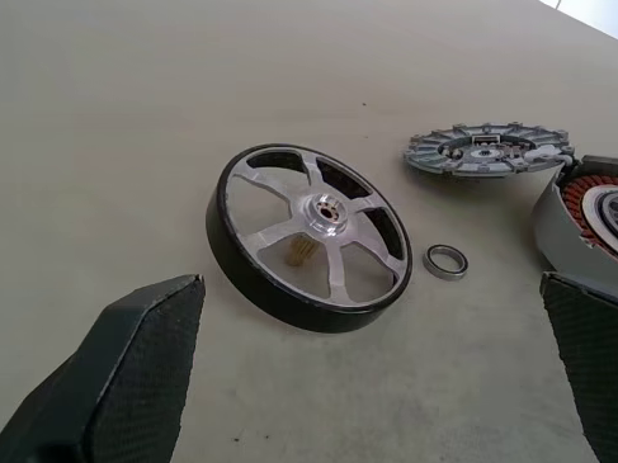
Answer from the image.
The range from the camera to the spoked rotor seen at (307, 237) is 7.6 inches.
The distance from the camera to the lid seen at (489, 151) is 11.3 inches.
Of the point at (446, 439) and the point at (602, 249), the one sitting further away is the point at (602, 249).
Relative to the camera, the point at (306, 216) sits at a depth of 7.8 inches.
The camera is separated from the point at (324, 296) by 7.9 inches.
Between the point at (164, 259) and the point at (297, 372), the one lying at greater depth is the point at (164, 259).
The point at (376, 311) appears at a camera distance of 7.4 inches.
